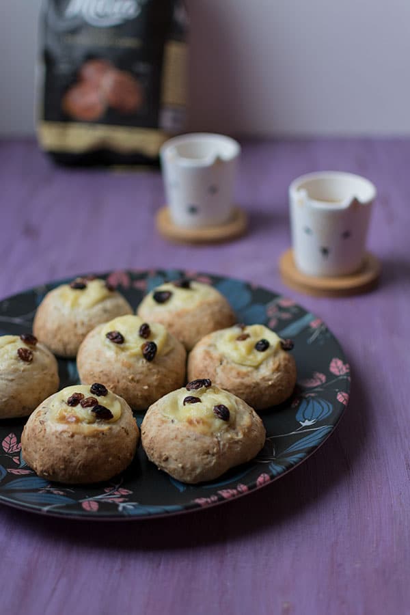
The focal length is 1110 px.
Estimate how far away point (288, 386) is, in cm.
72.4
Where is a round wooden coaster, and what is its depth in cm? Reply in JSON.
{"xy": [331, 283], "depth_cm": 89.9}
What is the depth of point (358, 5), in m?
1.159
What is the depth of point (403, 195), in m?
1.086
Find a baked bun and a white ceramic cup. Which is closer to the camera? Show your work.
Baked bun: at (201, 432), depth ~ 65.6 cm
White ceramic cup: at (330, 221), depth ~ 86.9 cm
Depths: 65.6 < 86.9
Closer: baked bun
